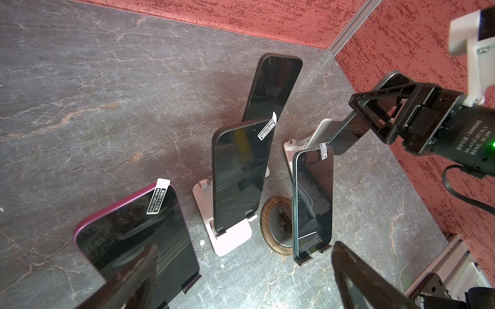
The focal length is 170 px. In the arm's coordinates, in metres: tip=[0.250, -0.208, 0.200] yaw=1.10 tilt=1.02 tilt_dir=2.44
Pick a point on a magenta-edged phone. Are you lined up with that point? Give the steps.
Magenta-edged phone: pixel (134, 235)
Going straight down, the gripper lands at: (195, 257)
Gap right in the image ≈ -0.066 m
Gap up in the image ≈ 0.013 m
Image right, in the arm's axes = (cos(yaw), sin(yaw)) = (cos(1.10), sin(1.10)) = (0.454, 0.891)
Image up, in the arm's axes = (-sin(yaw), cos(yaw)) = (-0.891, 0.454)
Move = gap right · image right + gap up · image up = -0.066 · (0.454, 0.891) + 0.013 · (-0.891, 0.454) = (-0.042, -0.053) m
Goal = tip + move = (0.250, -0.208) + (-0.042, -0.053) = (0.208, -0.261) m
Distance to move = √((-0.042)² + (-0.053)²) = 0.068 m
Lined up (within 0.02 m)? 0.068 ≥ 0.02, so no
